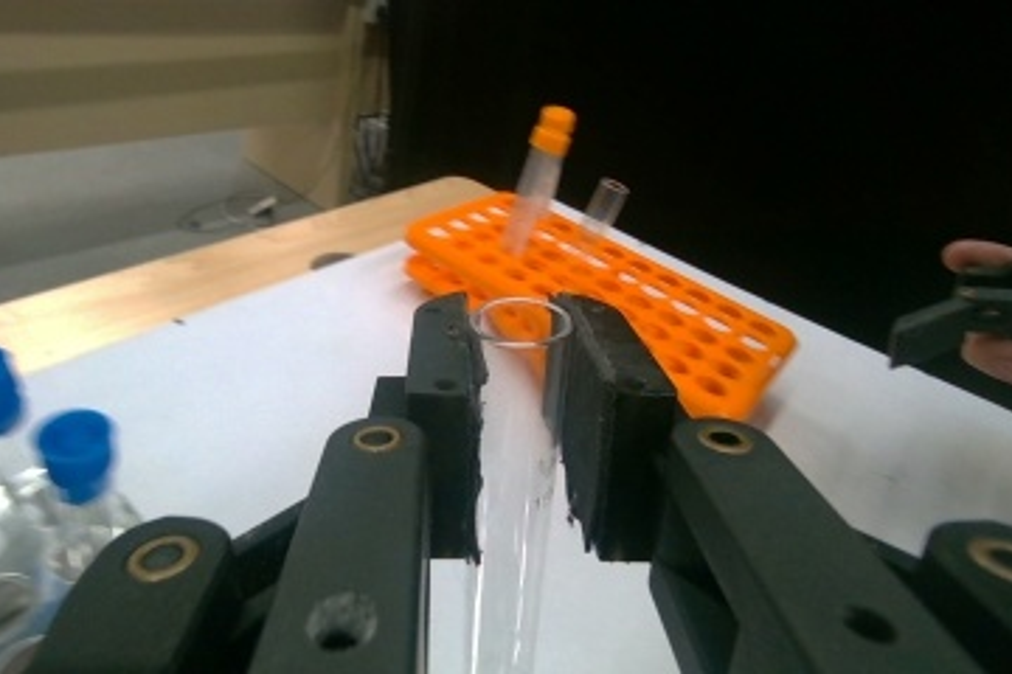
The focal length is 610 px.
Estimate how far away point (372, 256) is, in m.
0.473
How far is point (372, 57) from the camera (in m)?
1.698
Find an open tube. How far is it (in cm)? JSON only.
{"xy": [605, 203], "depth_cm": 35.5}
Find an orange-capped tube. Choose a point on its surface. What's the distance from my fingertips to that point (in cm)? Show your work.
Where the fingertips would meet: pixel (505, 371), depth ≈ 11.2 cm
Orange-capped tube: pixel (538, 175), depth ≈ 38.2 cm
Ahead = object depth − fingertip depth = 38.2 − 11.2 = 27.0 cm
Right of the fingertips ≈ 4.7 cm
Down from the fingertips ≈ -10.7 cm
Straight-line distance = √(ahead² + right² + down²) = √(27.0² + 4.7² + (-10.7)²) = 29.4 cm
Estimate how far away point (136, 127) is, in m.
1.414
